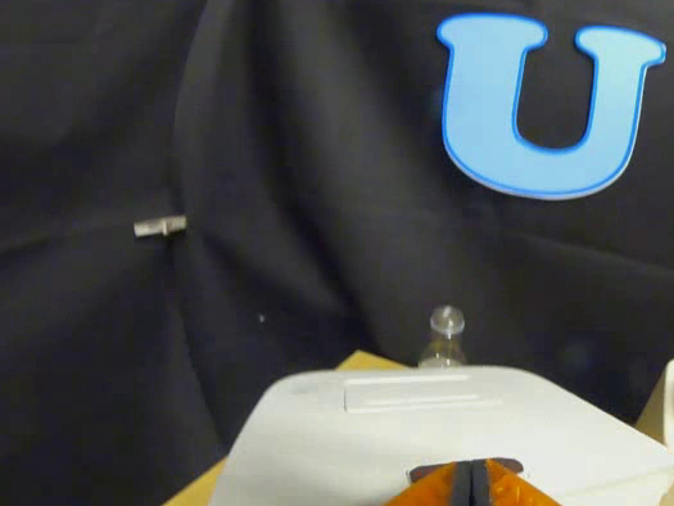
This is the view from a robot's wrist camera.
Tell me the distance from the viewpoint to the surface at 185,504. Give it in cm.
37 centimetres
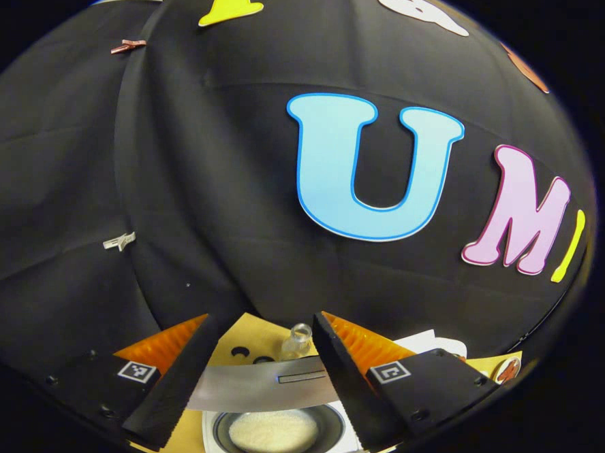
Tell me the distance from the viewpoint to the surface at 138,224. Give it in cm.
52 centimetres
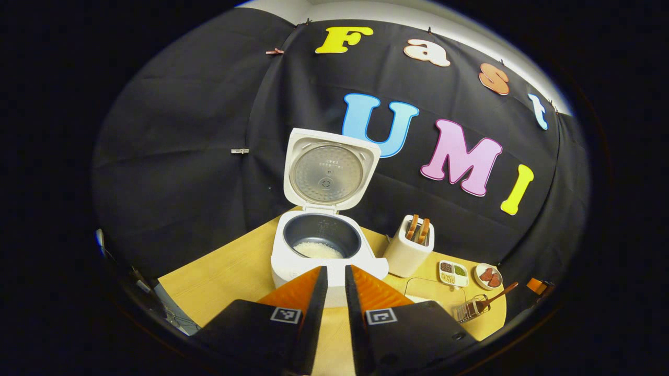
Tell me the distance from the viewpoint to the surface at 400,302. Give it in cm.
8 centimetres
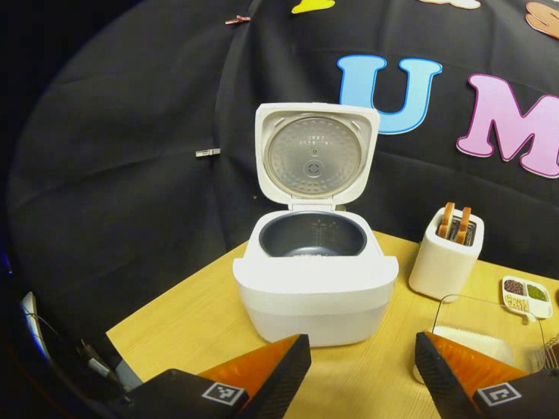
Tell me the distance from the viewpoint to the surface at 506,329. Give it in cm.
27 centimetres
